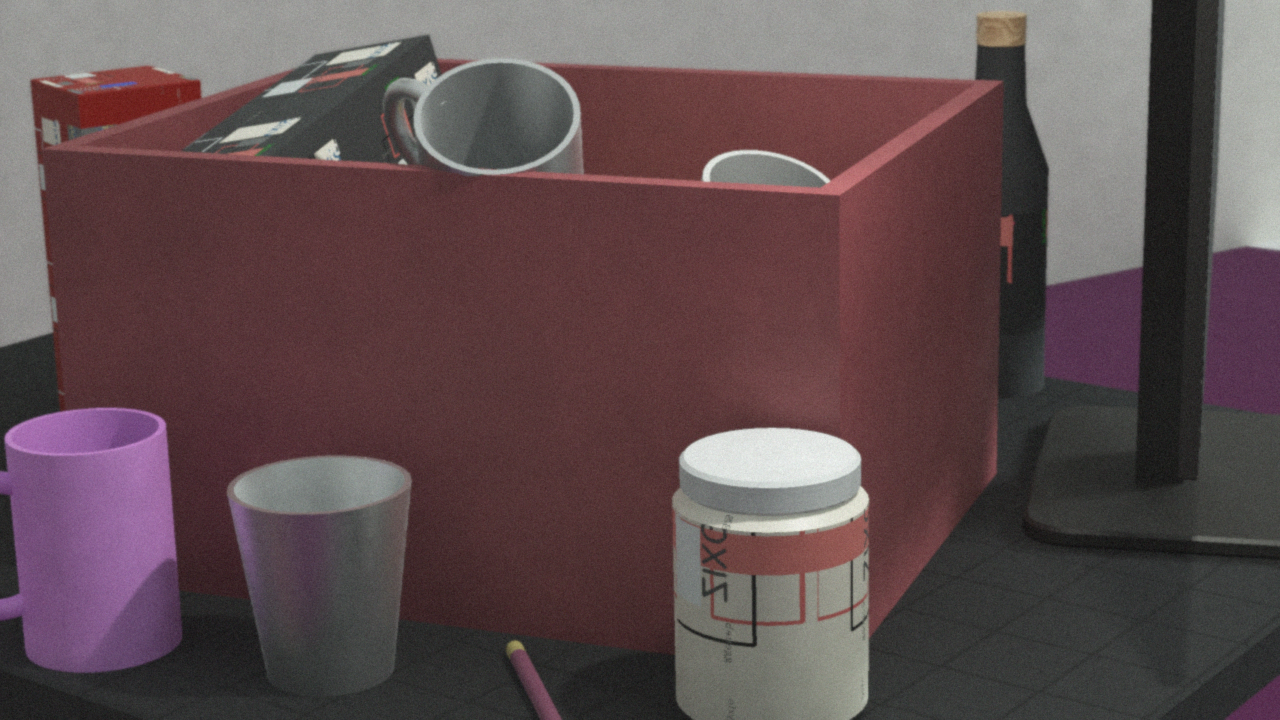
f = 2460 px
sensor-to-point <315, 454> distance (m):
1.17
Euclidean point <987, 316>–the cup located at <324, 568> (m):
0.42
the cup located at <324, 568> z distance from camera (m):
1.07
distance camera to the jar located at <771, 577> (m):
1.01
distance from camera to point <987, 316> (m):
1.32
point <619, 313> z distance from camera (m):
1.09
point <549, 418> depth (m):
1.12
